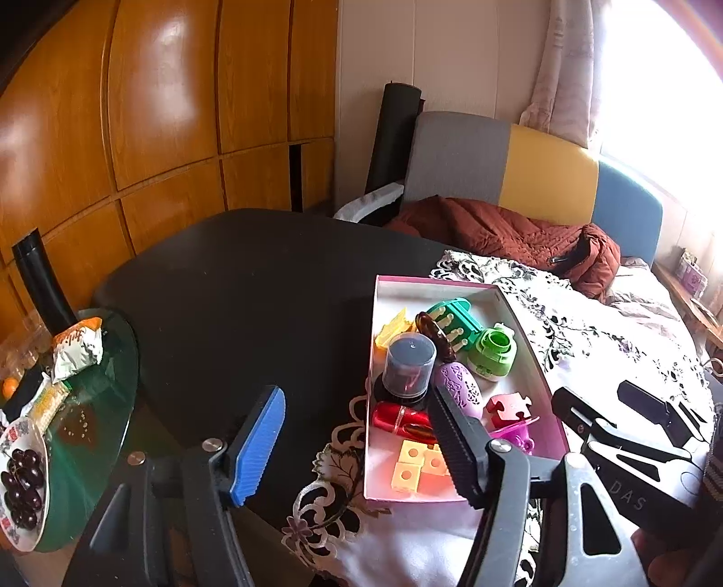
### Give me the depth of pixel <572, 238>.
Approx. 25.1 inches

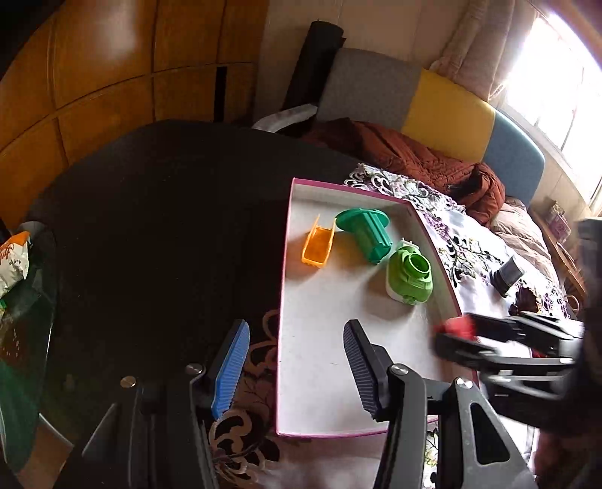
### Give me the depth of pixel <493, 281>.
Approx. 11.4 inches

